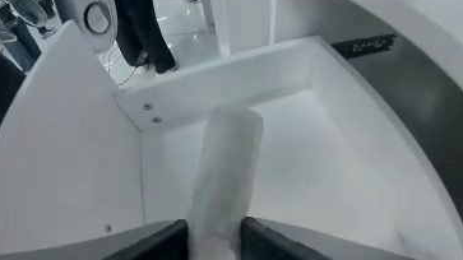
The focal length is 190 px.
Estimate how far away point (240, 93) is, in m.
0.275
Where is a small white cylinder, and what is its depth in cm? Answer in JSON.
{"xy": [227, 163], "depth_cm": 9.8}
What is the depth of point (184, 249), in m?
0.095
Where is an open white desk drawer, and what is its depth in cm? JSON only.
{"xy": [323, 144], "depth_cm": 23.2}
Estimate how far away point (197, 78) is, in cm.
24.0
